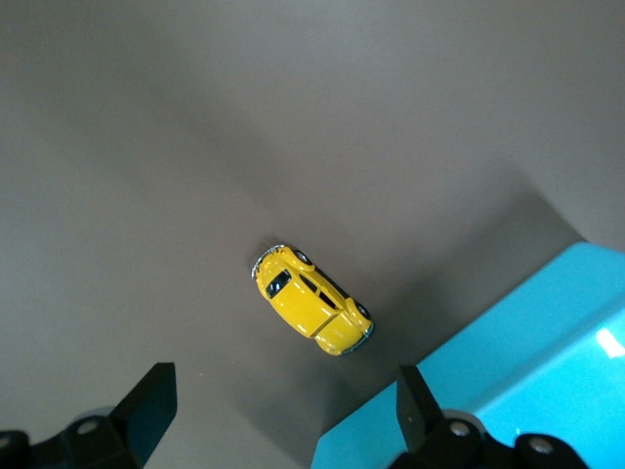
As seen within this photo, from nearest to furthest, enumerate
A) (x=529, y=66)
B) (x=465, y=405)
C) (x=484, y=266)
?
1. (x=465, y=405)
2. (x=529, y=66)
3. (x=484, y=266)

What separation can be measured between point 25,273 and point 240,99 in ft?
0.900

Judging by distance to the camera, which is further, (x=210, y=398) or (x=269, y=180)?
(x=210, y=398)

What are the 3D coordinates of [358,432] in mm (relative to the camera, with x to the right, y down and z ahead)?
(38, 168, 322)

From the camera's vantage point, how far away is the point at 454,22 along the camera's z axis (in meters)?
0.271

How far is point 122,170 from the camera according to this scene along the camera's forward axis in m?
0.327

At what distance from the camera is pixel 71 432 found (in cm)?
10.3

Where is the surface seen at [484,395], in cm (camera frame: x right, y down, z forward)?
(10.7, 10.0, 23.6)

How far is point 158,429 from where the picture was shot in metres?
0.134

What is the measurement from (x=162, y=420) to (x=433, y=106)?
267 millimetres

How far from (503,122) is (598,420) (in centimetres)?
28.1

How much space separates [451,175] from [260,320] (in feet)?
0.690

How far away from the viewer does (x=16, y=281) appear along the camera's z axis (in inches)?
14.55

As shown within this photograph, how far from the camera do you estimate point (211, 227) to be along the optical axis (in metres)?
0.332

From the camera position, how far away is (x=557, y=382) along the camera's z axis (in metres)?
0.333

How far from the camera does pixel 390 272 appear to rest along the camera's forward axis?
32.5cm

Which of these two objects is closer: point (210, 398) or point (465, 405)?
point (465, 405)

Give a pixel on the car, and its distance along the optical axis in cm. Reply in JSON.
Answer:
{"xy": [312, 313], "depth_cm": 30.7}

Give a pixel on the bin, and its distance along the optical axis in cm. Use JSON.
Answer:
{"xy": [508, 353], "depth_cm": 25.0}
